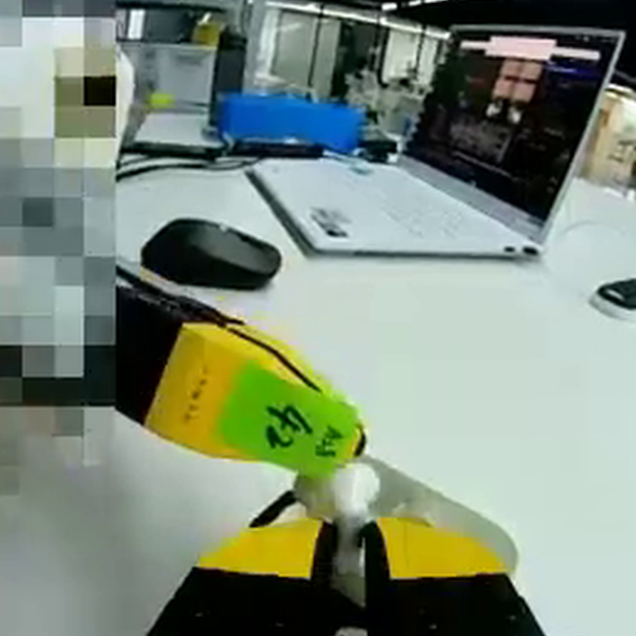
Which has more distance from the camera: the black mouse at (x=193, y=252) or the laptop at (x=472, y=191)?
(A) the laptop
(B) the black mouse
A
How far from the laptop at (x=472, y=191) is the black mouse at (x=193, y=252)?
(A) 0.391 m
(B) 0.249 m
A
